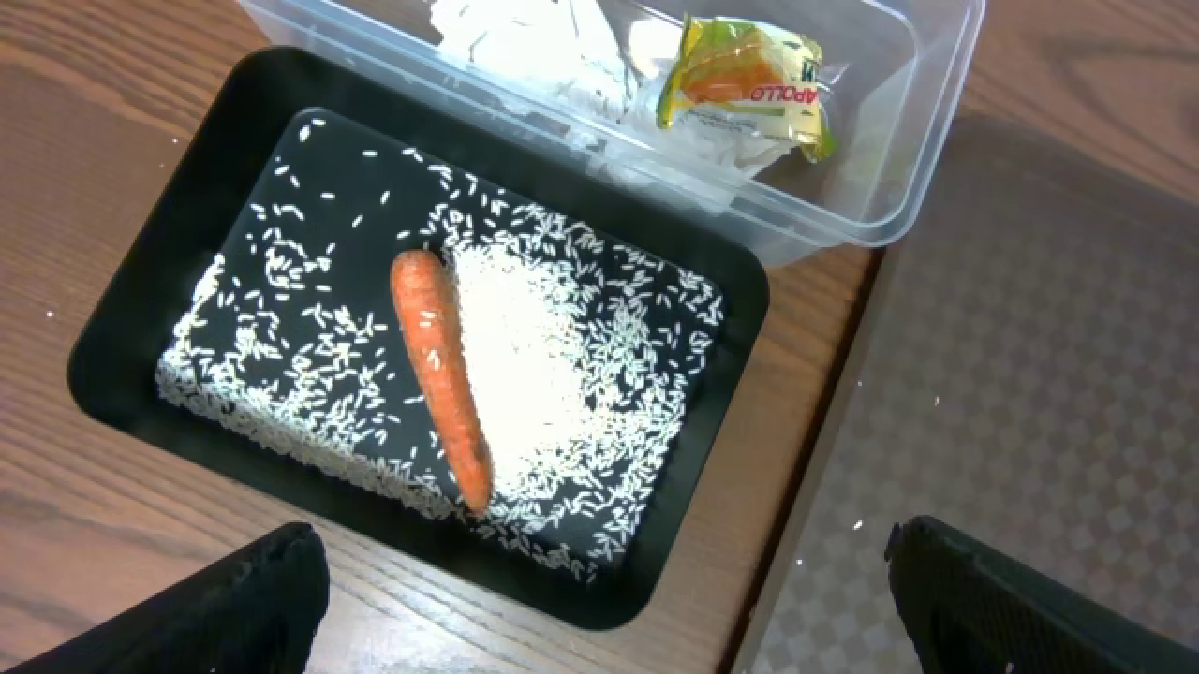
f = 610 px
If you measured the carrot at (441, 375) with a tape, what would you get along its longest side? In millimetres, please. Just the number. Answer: 131
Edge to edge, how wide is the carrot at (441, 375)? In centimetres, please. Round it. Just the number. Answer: 2
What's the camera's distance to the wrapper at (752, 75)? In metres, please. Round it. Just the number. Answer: 0.30
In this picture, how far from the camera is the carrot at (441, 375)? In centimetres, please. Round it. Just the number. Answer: 28
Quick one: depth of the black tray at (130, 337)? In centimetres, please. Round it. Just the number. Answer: 28
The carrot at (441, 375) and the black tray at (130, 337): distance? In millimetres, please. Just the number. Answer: 146
